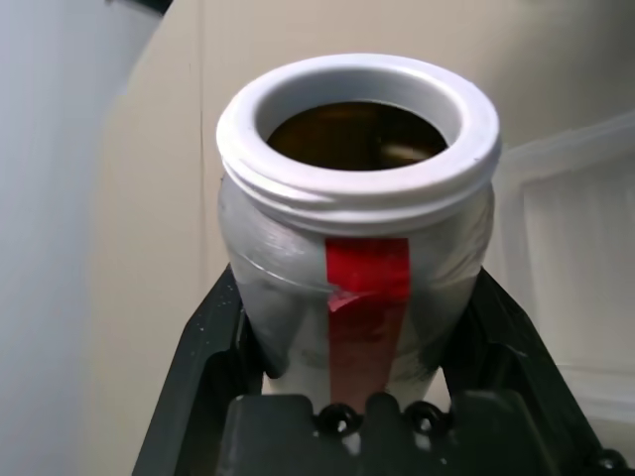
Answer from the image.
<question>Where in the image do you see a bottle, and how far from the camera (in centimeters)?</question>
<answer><359, 228>, 6.0 centimetres</answer>
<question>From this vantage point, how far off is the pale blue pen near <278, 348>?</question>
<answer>Not in view</answer>
